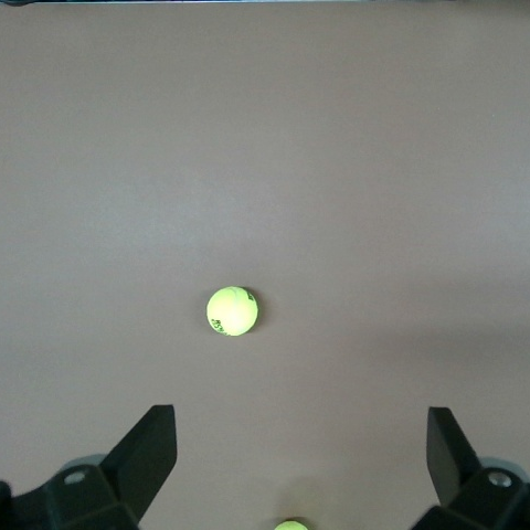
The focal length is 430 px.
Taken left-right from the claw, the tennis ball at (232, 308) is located 11.7 cm left.
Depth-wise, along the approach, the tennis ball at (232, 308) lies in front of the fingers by 40.2 cm.
